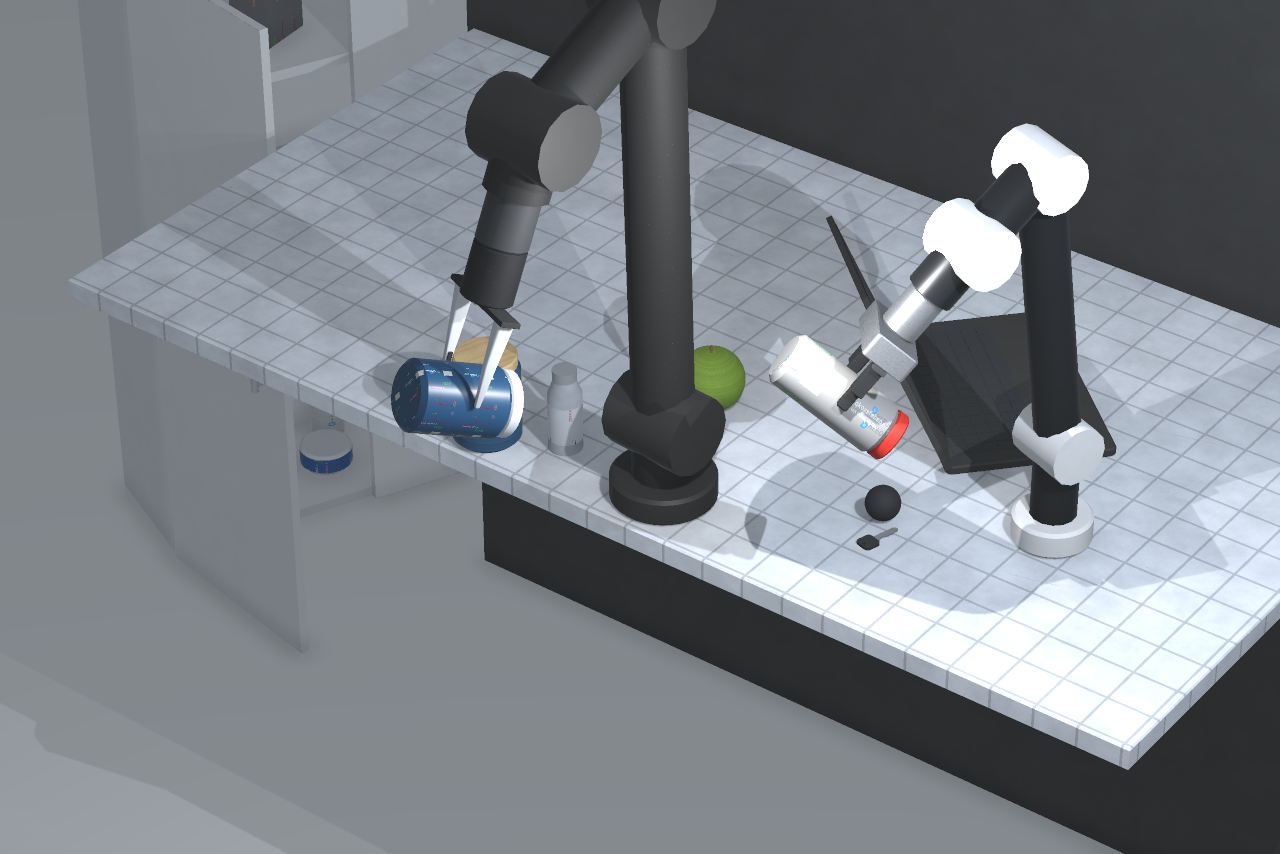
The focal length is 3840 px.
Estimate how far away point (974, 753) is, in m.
5.521
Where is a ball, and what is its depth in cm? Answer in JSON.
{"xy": [882, 502], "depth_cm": 445.0}
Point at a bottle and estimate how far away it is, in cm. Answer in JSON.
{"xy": [565, 411], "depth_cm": 455.0}
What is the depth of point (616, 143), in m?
5.188
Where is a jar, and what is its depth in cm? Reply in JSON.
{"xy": [452, 400], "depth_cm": 409.7}
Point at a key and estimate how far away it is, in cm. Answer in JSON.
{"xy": [874, 540], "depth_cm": 444.1}
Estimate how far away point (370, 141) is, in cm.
519.5
